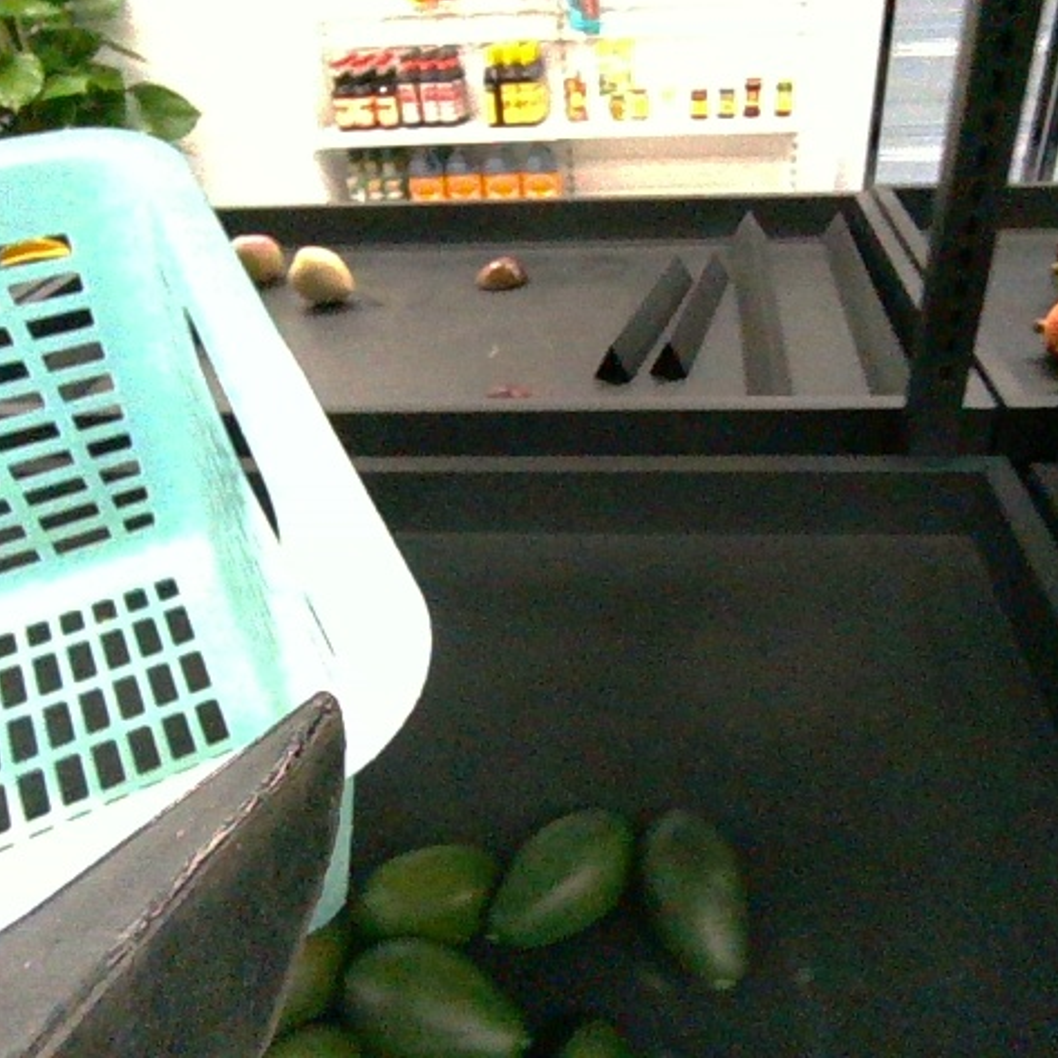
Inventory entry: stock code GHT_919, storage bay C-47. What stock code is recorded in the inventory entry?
The recorded stock code is GHT_919.
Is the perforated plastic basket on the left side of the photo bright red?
No, it is light teal.
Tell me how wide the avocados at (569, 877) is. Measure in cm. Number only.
6.0
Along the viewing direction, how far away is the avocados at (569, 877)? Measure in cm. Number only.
47.6
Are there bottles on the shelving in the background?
Yes, several bottles.
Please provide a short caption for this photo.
Produce display beside a plastic basket
